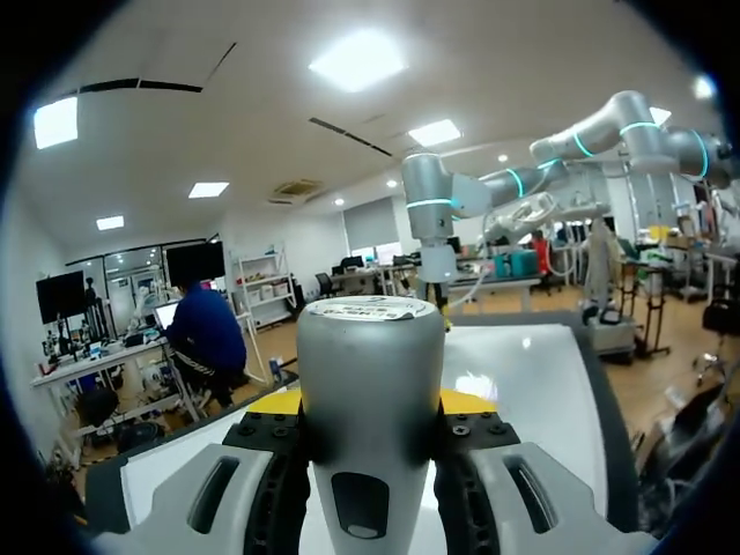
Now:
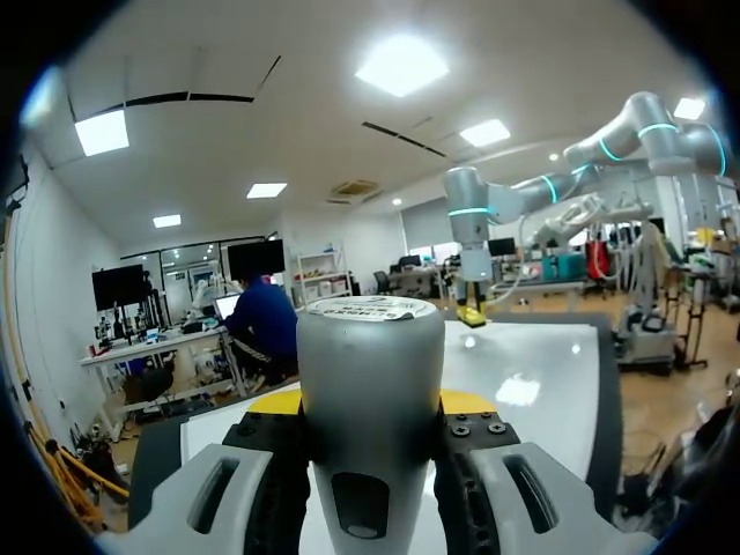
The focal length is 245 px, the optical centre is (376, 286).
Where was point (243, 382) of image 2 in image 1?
[190, 396]
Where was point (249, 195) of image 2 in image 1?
[190, 195]
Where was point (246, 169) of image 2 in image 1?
[190, 166]
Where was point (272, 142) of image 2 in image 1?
[216, 138]
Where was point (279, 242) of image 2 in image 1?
[219, 244]
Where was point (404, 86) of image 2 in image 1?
[357, 80]
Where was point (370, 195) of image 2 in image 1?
[313, 195]
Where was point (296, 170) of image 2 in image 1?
[238, 169]
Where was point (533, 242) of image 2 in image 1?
[484, 240]
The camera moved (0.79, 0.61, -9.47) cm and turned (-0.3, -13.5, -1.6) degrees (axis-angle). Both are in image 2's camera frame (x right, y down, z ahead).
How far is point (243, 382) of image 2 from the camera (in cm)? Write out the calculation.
Same point in image 1: (190, 396)
Lens distortion: too large to triangulate
Depth by eye ≈ 176.1 cm
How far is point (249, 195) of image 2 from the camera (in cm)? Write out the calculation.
Same point in image 1: (190, 195)
Lens distortion: too large to triangulate
Depth by eye ≈ 359.8 cm
